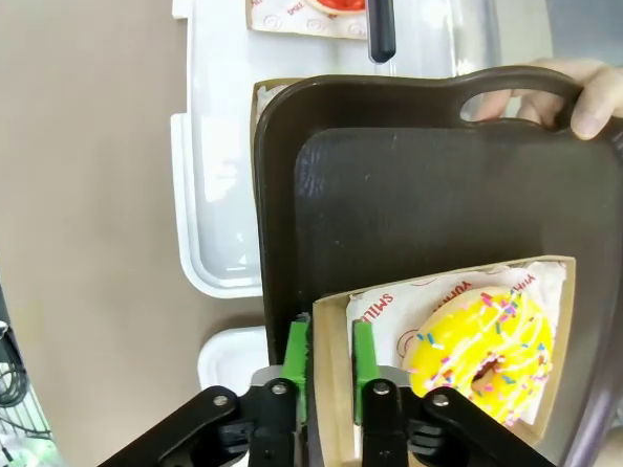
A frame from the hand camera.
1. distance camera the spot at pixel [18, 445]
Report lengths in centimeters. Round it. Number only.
50
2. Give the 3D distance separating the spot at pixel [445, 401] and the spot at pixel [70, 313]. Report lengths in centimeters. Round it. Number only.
41
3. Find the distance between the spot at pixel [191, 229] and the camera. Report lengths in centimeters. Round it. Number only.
35
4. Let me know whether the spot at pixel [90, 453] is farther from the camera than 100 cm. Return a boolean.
False
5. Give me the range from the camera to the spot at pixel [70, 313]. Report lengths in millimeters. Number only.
363
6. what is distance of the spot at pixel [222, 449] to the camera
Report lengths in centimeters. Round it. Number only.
9
